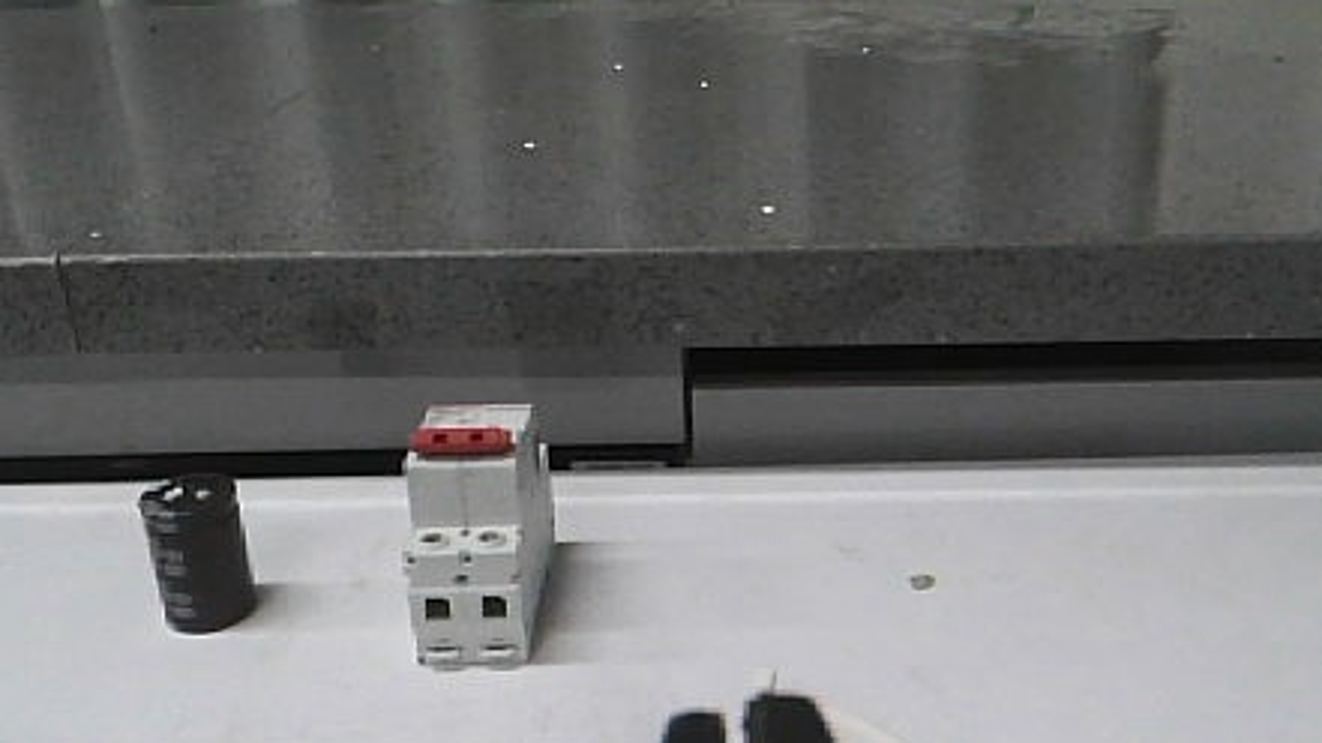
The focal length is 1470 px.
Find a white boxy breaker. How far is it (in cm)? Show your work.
Position in the image: (475, 465)
Edges: (479, 405), (479, 663)
Size in the image = 663 − 405 = 258 px
Physical size ≈ 8.3 cm
Distance from the camera = focal length × physical size ÷ size in the image = 1470 × 8.3 ÷ 258 = 47.3 cm
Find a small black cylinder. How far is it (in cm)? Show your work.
Position in the image: (193, 525)
Edges: (182, 479), (218, 630)
Size in the image = √((218 − 182)² + (630 − 479)²) = 155 px
Physical size ≈ 5.3 cm
Distance from the camera = focal length × physical size ÷ size in the image = 1470 × 5.3 ÷ 155 = 50.3 cm
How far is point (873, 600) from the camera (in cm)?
50.4
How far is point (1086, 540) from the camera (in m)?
0.538
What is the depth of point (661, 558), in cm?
53.3
